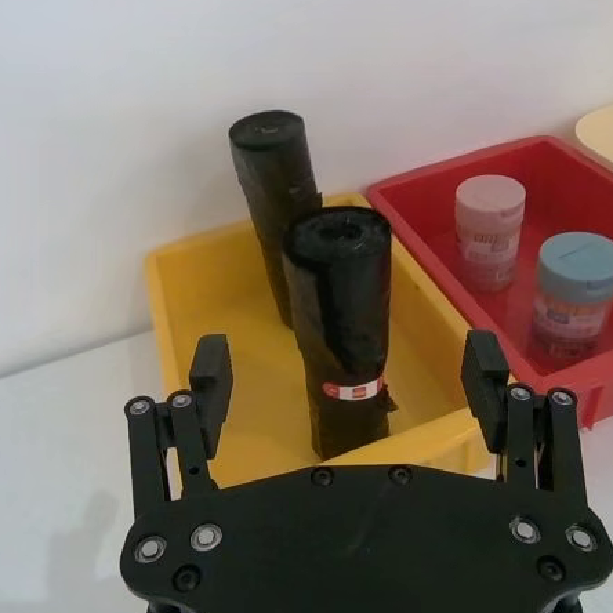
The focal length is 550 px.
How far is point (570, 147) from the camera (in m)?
0.457
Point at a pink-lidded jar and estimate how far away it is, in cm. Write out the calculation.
Position in the image: (490, 202)
Edges: (490, 176), (490, 292)
Span in pixels = 292 - 176 = 116 px
True span ≈ 8.8 cm
Depth = focal length × true span / span in pixels = 550 × 8.8 / 116 = 41.7 cm
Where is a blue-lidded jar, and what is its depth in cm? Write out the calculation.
Position in the image: (583, 264)
Edges: (566, 360), (587, 231)
Span in pixels = √((587 - 566)² + (360 - 231)²) = 131 px
True span ≈ 8.4 cm
Depth = focal length × true span / span in pixels = 550 × 8.4 / 131 = 35.3 cm
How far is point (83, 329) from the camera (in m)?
0.429
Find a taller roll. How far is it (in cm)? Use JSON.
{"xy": [337, 247], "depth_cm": 23.4}
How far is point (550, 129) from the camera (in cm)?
48.4
